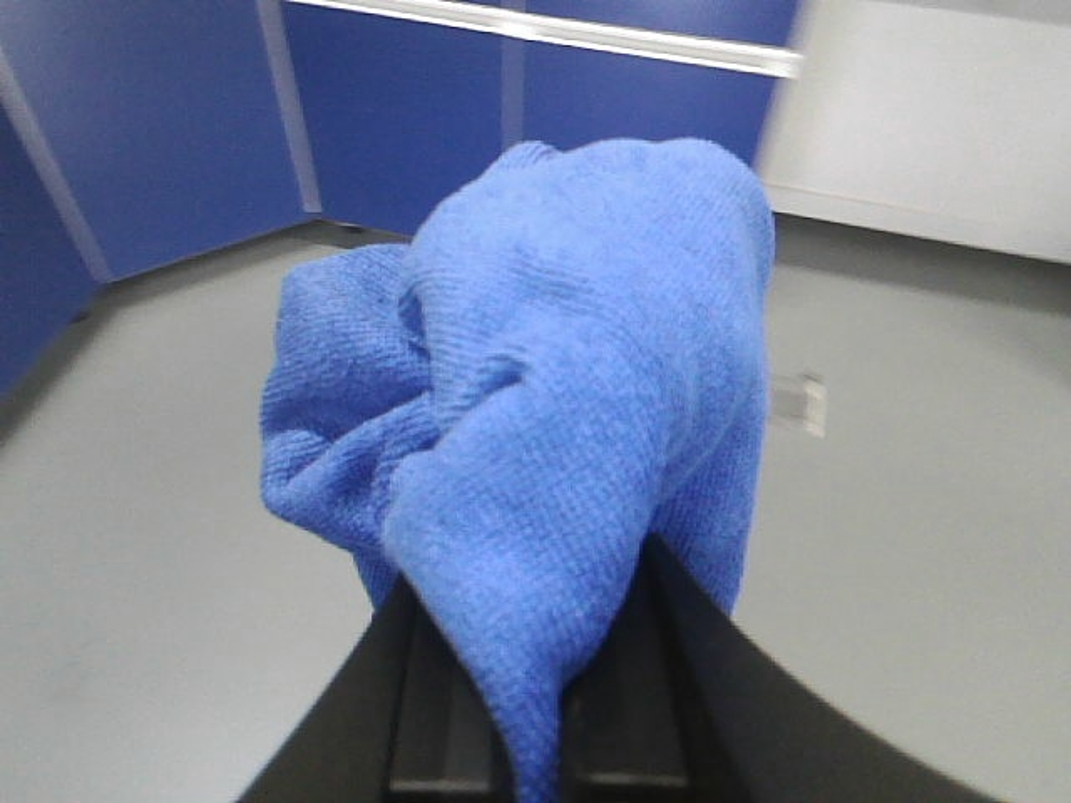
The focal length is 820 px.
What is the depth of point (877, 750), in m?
0.068
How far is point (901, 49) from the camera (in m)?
1.442
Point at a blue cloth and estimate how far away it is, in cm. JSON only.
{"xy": [519, 392], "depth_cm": 9.2}
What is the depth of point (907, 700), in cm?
111.5
